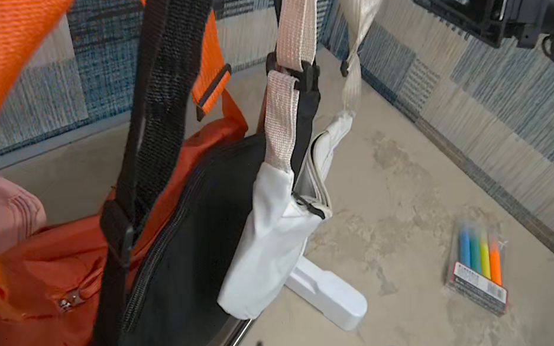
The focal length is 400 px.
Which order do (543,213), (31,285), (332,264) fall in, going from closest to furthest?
(31,285) → (332,264) → (543,213)

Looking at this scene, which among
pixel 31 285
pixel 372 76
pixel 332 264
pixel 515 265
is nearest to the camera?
pixel 31 285

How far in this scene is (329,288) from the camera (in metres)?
0.531

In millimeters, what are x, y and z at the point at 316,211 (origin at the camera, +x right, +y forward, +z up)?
(33, 320, -28)

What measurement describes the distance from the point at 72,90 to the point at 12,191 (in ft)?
0.964

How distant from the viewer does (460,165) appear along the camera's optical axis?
33.22 inches

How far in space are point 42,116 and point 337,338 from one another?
1.678 feet

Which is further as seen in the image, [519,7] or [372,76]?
[372,76]

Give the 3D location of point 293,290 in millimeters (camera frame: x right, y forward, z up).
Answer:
(26, 562, -150)

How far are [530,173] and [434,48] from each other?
0.303 meters

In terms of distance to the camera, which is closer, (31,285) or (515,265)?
(31,285)

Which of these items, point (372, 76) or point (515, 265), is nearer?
point (515, 265)

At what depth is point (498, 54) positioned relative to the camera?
0.680m

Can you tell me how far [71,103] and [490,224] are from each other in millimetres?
735

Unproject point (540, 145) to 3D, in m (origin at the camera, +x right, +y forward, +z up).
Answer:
(0.495, 0.687, 0.048)

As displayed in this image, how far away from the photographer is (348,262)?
23.83 inches

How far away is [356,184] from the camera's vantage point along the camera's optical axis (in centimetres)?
70.5

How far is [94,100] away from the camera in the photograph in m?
0.657

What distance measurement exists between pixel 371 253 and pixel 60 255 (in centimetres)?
43.5

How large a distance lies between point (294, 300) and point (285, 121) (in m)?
0.355

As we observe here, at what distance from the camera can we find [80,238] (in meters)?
0.340

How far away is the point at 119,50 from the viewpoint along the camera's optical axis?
0.627 meters

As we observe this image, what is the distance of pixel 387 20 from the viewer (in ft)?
2.746
